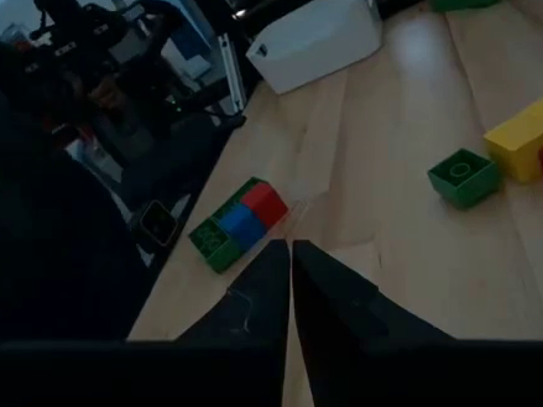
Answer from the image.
* **the green block at (465,177) lateral offset from the gripper axis:** 0.132 meters to the right
* **the green block at (465,177) z-depth:** 0.270 meters
* **forward fingertip travel left to the blue brick at (240,223):** 0.242 meters
* **the blue brick at (240,223) left/right of gripper:** left
